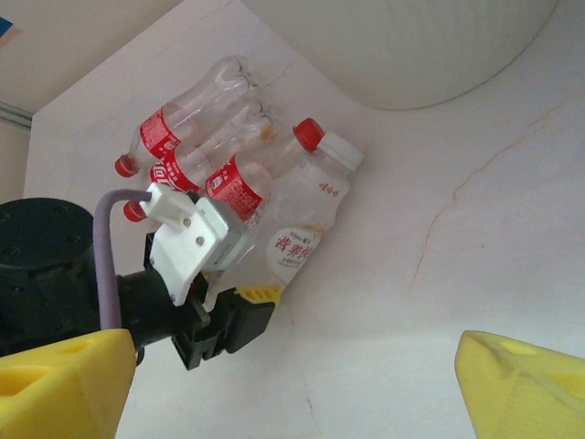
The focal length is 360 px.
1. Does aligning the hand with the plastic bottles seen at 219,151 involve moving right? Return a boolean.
false
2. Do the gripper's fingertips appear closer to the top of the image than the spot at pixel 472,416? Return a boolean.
true
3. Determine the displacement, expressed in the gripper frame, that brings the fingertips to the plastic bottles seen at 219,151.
83 mm left, 39 mm down and 320 mm forward
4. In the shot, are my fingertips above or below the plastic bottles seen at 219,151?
below
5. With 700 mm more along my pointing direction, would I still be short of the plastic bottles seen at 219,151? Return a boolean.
false
